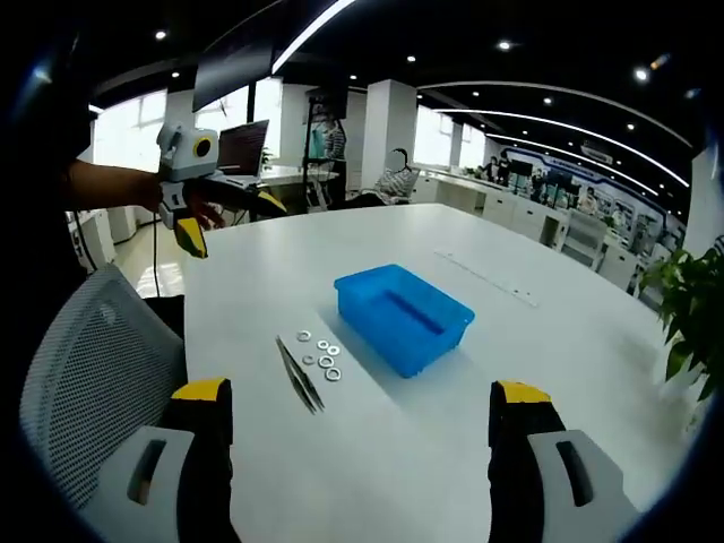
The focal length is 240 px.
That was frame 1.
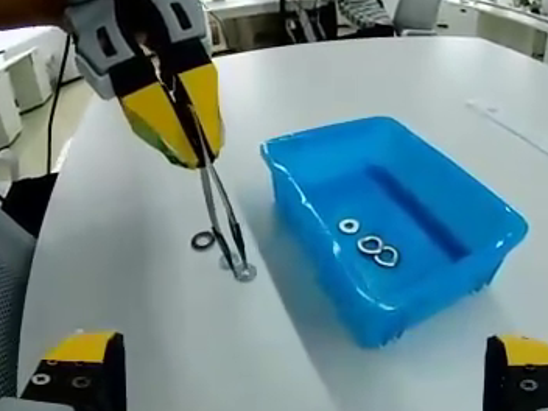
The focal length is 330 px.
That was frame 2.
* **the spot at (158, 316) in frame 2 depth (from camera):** 20 cm
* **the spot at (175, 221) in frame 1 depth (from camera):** 18 cm
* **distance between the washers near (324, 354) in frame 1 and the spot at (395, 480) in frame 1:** 17 cm
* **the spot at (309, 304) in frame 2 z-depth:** 20 cm
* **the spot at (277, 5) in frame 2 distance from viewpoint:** 188 cm
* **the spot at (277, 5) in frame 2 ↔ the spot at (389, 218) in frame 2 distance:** 210 cm
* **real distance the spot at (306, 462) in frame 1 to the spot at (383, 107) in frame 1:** 464 cm
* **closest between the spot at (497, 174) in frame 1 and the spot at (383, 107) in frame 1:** The spot at (383, 107) in frame 1
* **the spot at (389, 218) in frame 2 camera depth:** 25 cm
